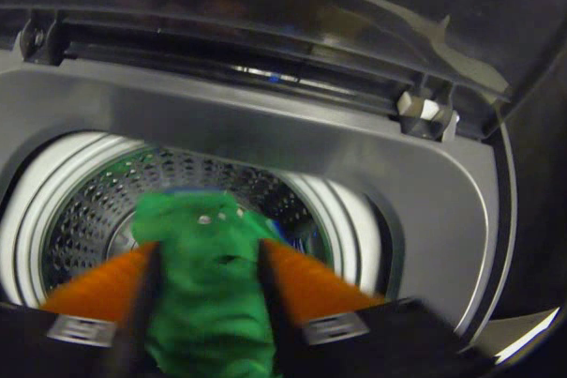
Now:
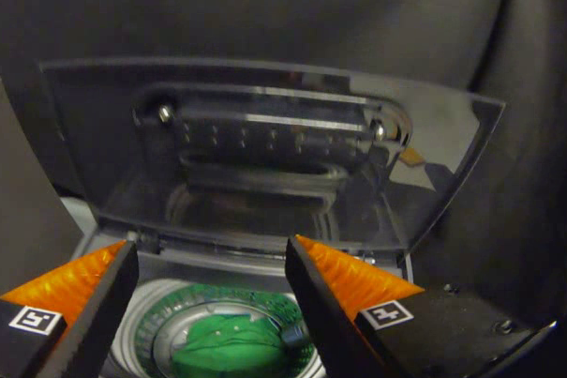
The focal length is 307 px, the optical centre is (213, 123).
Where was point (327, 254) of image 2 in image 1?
moved
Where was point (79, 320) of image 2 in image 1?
on the gripper
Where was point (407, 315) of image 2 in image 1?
on the gripper
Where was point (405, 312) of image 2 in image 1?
on the gripper
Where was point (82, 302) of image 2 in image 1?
on the gripper
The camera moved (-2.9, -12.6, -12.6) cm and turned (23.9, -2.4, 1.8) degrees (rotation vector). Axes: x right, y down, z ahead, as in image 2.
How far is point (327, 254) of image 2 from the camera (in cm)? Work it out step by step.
In image 1: it moved, so can't triangulate
Depth by eye ≈ 12.0 cm
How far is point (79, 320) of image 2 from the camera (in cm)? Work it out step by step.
In image 1: it moves with the camera, so can't triangulate
Depth by eye ≈ 7.1 cm
